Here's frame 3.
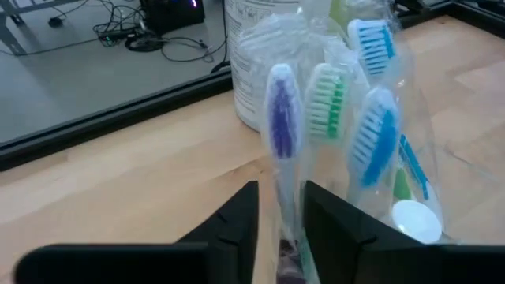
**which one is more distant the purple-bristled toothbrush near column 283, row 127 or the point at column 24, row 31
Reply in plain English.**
I think the point at column 24, row 31.

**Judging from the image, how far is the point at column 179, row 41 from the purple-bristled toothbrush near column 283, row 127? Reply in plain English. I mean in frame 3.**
Roughly 217.6 cm.

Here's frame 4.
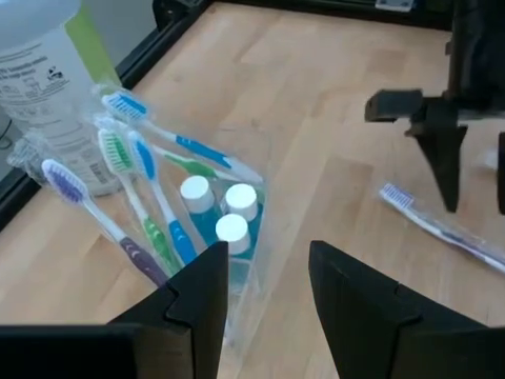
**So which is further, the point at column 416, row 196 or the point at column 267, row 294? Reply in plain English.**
The point at column 416, row 196 is deeper.

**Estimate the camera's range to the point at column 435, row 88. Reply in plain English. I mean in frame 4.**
Roughly 43.5 cm from the viewpoint.

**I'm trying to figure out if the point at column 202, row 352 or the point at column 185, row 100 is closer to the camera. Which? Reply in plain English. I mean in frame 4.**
It looks like the point at column 202, row 352 is nearer.

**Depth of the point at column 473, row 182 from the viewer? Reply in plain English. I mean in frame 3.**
23.7 cm, roughly.

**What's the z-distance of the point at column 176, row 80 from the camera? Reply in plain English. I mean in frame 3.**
Close to 170.1 cm.

